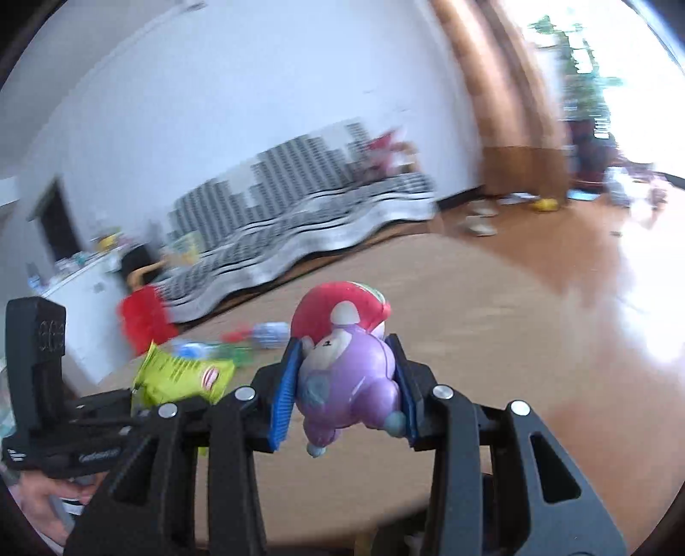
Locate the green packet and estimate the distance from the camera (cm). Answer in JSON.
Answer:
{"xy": [180, 374], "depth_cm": 15.0}

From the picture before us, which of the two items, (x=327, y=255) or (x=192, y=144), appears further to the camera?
(x=192, y=144)

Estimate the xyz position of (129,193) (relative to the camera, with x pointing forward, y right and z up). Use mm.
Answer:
(1461, -1694, 680)

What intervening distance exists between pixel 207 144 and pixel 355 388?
6.499 feet

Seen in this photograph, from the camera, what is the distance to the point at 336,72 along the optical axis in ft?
4.829

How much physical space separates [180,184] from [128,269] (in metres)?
0.728

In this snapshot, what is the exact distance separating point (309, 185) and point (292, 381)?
1.600 metres

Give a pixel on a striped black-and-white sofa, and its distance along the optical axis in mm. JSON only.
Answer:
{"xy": [300, 231], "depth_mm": 1114}

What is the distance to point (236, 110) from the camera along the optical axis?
1453 mm

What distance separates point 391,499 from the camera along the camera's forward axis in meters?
0.148

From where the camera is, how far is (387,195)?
3.692 ft

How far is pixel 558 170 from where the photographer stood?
1195 millimetres

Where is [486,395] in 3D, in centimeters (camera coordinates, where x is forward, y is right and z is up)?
(19.7, 12.9, -10.5)

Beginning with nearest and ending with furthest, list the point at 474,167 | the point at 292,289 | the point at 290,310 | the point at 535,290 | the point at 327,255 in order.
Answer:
the point at 535,290 < the point at 290,310 < the point at 292,289 < the point at 327,255 < the point at 474,167

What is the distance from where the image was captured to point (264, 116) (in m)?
1.512

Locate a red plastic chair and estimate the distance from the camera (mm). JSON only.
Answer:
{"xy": [144, 319], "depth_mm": 1040}

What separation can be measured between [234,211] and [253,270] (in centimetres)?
64.8

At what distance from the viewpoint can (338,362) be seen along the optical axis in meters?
0.091

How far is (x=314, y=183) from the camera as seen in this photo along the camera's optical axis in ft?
5.089

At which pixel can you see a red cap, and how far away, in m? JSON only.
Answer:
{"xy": [314, 311], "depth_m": 0.116}

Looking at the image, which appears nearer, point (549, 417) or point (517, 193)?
point (549, 417)
